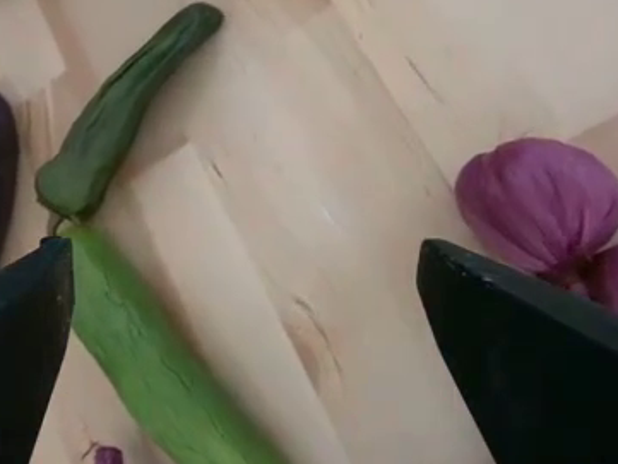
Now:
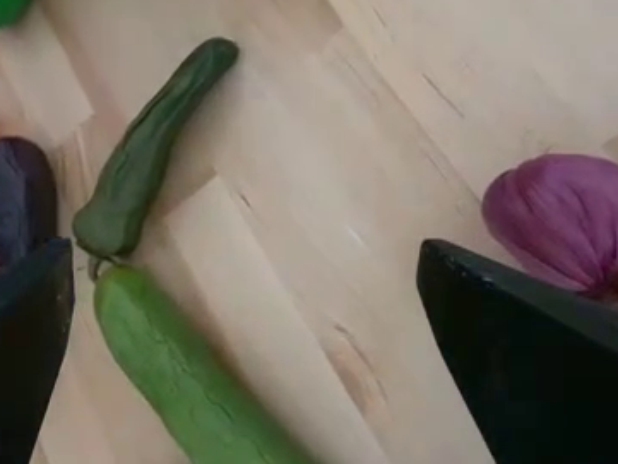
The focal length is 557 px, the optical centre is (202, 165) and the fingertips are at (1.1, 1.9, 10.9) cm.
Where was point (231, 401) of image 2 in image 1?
[187, 369]
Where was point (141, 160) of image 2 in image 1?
[113, 119]
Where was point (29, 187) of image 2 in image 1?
out of view
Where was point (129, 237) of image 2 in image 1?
[93, 197]
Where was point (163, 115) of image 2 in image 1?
[141, 75]
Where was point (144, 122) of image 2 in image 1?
[121, 80]
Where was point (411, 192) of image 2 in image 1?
[384, 171]
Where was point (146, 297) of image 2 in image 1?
[107, 259]
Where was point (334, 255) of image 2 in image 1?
[303, 231]
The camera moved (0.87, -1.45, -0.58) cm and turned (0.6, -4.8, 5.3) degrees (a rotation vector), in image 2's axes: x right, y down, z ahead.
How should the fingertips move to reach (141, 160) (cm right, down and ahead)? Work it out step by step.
Match in image 1: (113, 119)
Lens distortion: small
Corrected for the turn = (113, 119) rotated by (-0.6, 4.8, -5.3) degrees = (157, 131)
Shift in y = 131 − 160 = -29 px
Pixels from centre = 131 − 165 = -34 px
Depth = (focal length × move down − pixels from centre × move ahead) / shift = (557 × (-1.45) − (-34) × (-0.58)) / (-29) = (-807.65 − 19.72) / (-29) = -827.37 / (-29) = 28.5 cm
Right of the camera = (x − centre x) × depth / focal length = (141 − 202) × 28.5 / 557 = -3.1 cm
Down from the camera = (y − centre y) × depth / focal length = (160 − 165) × 28.5 / 557 = -0.3 cm
Offset = (right, down, depth) − fingertips = (-3.1, -0.3, 28.5) − (1.1, 1.9, 10.9) = (-4.2, -2.2, 17.6) cm
Between the fingers? no
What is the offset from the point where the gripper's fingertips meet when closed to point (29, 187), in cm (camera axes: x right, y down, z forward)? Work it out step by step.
Match in image 1: out of view, so can't triangulate
Depth ≈ 31.6 cm
Right of the camera = (x − centre x) × depth / focal length = (29 − 202) × 31.6 / 557 = -9.8 cm
Down from the camera = (y − centre y) × depth / focal length = (187 − 165) × 31.6 / 557 = 1.2 cm
Offset = (right, down, depth) − fingertips = (-9.8, 1.2, 31.6) − (1.1, 1.9, 10.9) = (-10.9, -0.7, 20.7) cm
Between the fingers? no
